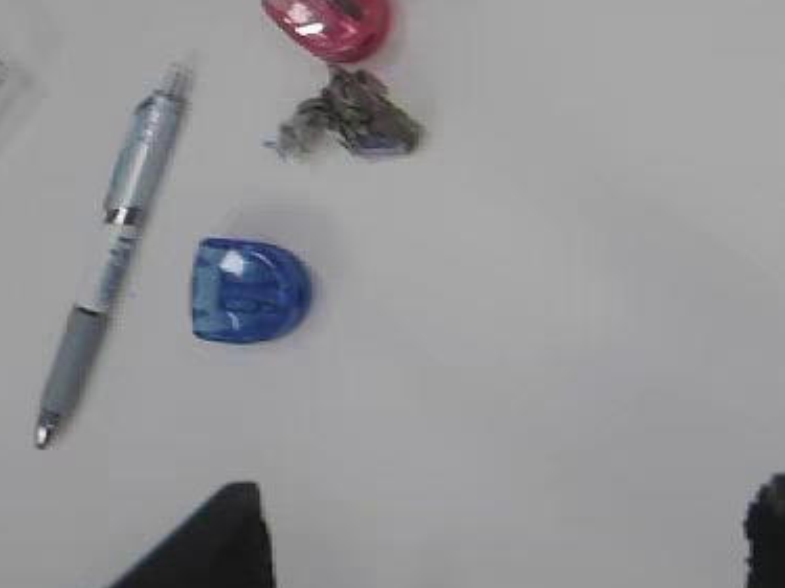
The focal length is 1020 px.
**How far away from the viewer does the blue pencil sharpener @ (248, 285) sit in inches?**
14 inches

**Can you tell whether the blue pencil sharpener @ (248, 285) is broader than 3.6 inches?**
No

